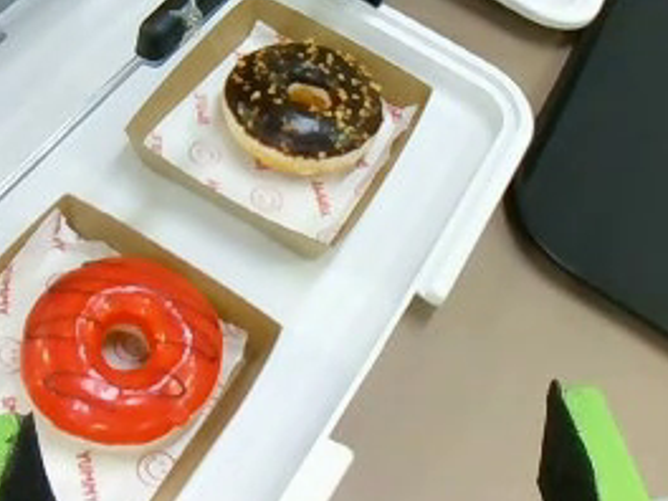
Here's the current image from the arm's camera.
the red-glazed donut @ (125, 403) width across:
9 cm
